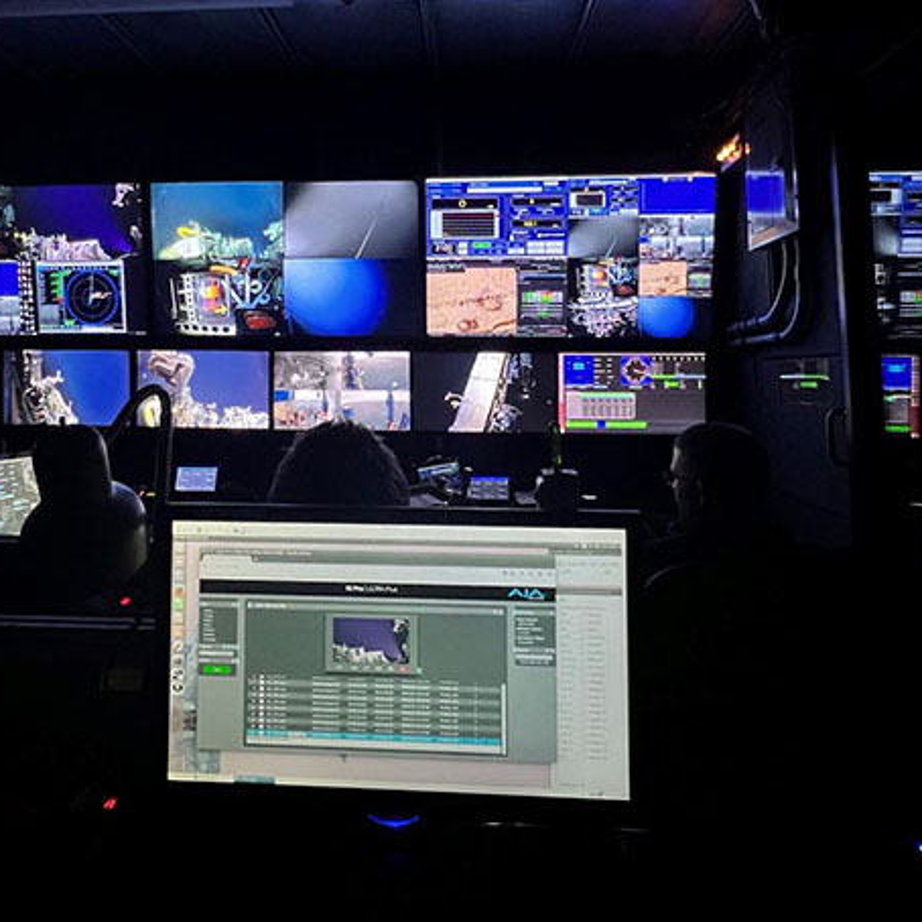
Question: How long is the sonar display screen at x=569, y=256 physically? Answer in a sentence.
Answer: In the real world, the longest dimension of the sonar display screen at x=569, y=256 is about 1.01 metres.

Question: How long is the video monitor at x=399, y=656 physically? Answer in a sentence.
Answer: In the real world, the longest dimension of the video monitor at x=399, y=656 is about 0.54 metres.

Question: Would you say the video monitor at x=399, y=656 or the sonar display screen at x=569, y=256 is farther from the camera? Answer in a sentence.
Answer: In this photo, of the video monitor at x=399, y=656 and the sonar display screen at x=569, y=256, the more distant one is the sonar display screen.

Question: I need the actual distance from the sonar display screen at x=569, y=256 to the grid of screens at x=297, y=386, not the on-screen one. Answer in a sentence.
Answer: Between the sonar display screen at x=569, y=256 and the grid of screens at x=297, y=386, the distance is 1.08 metres.

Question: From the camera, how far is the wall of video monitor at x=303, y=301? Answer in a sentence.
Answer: The camera is separated from the wall of video monitor at x=303, y=301 by 3.20 metres.

